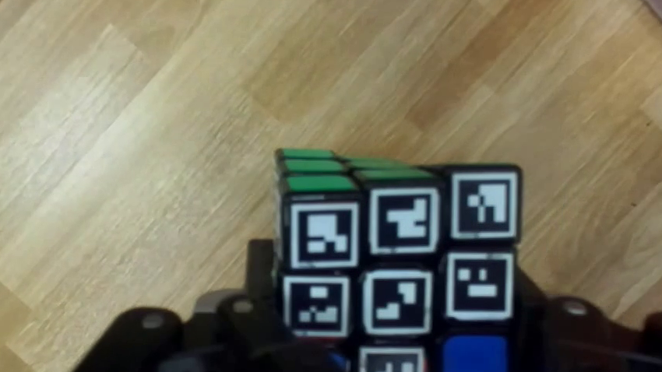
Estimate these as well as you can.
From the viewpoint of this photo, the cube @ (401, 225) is 13.5 cm away.
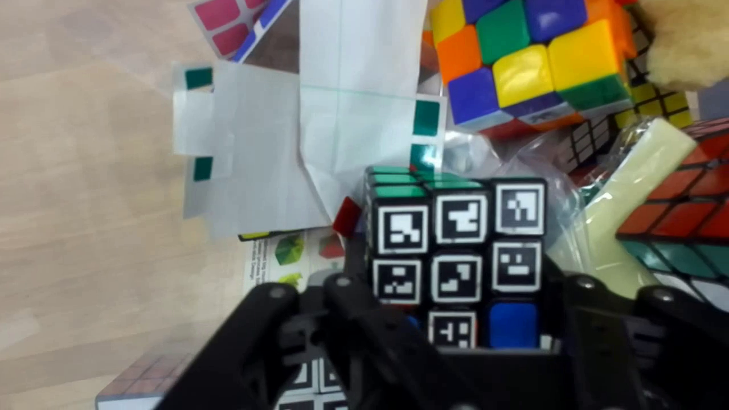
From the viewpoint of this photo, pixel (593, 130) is 19.2 cm away.
